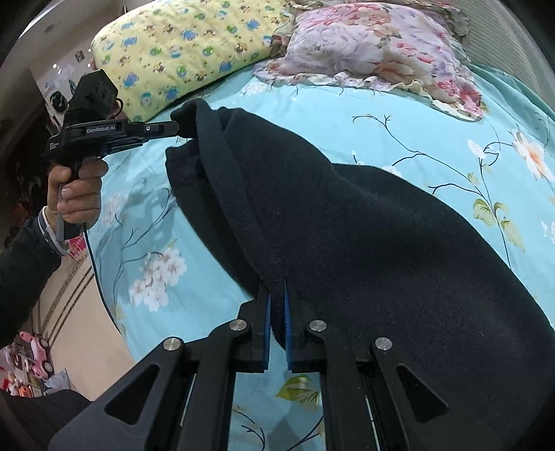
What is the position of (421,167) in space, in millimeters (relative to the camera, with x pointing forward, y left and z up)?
(184, -156, 67)

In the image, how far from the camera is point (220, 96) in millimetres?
384

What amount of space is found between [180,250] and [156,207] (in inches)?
3.62

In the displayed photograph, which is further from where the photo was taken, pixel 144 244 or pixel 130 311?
pixel 144 244

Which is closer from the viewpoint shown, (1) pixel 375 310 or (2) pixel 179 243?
(1) pixel 375 310

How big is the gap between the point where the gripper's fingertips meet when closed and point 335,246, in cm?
4.5

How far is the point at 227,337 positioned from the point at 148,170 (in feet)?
1.116

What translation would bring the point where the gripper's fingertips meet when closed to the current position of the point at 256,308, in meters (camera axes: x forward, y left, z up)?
(-0.042, 0.009, 0.003)

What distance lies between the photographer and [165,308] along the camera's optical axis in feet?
0.555

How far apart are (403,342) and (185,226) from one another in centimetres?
22.3

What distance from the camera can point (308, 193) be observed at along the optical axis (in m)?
0.150

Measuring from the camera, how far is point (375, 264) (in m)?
0.124

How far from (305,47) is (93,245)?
1.760 ft

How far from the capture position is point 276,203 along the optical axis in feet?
0.501

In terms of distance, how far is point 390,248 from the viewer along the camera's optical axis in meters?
0.123

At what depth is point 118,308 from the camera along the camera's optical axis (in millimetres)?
182

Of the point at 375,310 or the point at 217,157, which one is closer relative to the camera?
the point at 375,310

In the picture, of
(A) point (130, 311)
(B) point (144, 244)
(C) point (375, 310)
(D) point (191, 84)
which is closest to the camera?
(C) point (375, 310)

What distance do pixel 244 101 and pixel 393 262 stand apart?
1.194ft

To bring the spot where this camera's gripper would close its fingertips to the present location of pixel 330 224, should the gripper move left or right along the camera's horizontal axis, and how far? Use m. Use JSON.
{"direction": "right", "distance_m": 0.035}

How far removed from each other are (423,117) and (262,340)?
1.078ft

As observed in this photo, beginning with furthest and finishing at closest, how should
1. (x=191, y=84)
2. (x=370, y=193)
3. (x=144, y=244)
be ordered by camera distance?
(x=191, y=84)
(x=144, y=244)
(x=370, y=193)

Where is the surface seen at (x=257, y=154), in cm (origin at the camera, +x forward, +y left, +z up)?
(17.5, 1.6, 6.4)

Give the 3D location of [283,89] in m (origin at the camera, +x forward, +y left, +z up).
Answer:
(0.340, -0.014, 0.262)

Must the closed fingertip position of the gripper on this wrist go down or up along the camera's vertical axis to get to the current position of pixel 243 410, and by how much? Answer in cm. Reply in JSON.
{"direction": "down", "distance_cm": 9.6}

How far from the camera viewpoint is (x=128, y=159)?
33.7cm

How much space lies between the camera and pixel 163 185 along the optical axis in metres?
0.273
